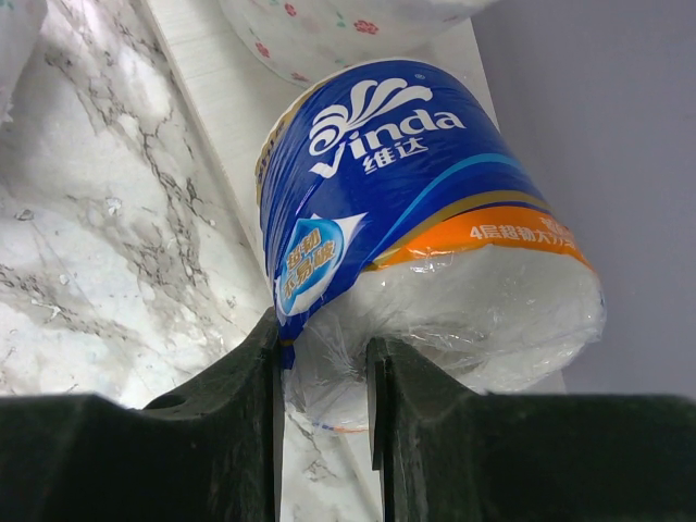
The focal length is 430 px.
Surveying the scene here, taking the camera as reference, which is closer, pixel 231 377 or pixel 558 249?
pixel 231 377

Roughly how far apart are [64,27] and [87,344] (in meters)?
0.19

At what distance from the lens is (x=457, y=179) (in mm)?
109

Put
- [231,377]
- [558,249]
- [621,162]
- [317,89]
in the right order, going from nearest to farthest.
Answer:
[231,377], [558,249], [317,89], [621,162]

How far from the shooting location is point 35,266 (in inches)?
9.74

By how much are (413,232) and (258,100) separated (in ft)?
0.54

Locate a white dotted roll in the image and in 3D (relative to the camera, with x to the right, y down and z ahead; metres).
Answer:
(338, 26), at (-0.005, -0.094, 0.170)

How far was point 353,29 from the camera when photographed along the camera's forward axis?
169mm

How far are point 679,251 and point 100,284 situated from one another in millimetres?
380

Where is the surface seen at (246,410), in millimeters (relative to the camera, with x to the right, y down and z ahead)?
(-17, 25, 71)

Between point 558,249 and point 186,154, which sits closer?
point 558,249

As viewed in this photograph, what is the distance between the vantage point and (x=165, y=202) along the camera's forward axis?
27.5 cm

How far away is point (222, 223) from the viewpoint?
292 millimetres

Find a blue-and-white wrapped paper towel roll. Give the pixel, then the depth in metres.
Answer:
[402,185], 0.109 metres

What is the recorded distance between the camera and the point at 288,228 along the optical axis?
0.396ft

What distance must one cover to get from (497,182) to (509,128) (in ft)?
0.85

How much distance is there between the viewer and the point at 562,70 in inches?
11.18

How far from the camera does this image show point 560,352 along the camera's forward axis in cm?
13.0

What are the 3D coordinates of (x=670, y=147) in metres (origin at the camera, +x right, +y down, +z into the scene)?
(0.197, -0.071, 0.260)
